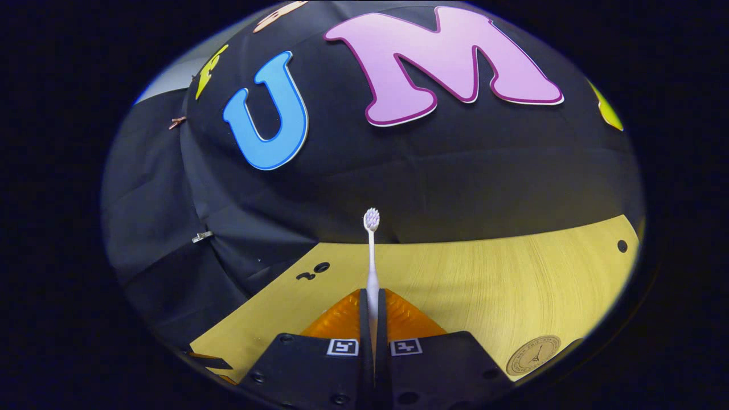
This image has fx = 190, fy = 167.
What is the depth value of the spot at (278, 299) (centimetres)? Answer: Relative to the camera, the spot at (278, 299) sits at a depth of 39.4 centimetres.
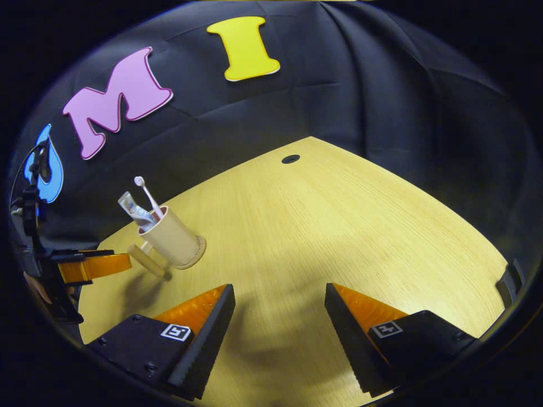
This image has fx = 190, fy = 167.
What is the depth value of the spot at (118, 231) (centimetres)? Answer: Relative to the camera, the spot at (118, 231) sits at a depth of 58.1 centimetres.
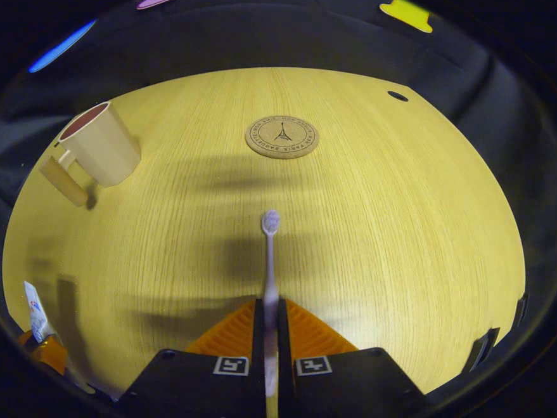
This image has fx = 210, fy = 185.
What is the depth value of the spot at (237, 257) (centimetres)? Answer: Relative to the camera, the spot at (237, 257) sits at a depth of 16.7 centimetres.
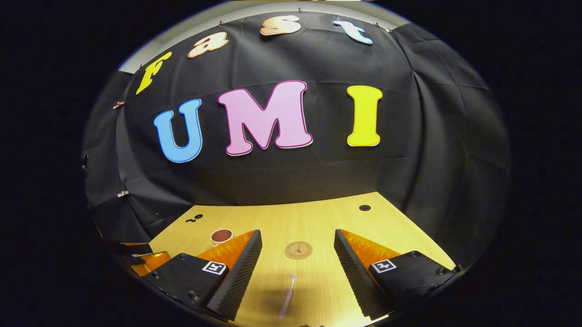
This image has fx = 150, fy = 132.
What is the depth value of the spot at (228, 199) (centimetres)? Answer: Relative to the camera, the spot at (228, 199) sits at a depth of 72.8 centimetres.
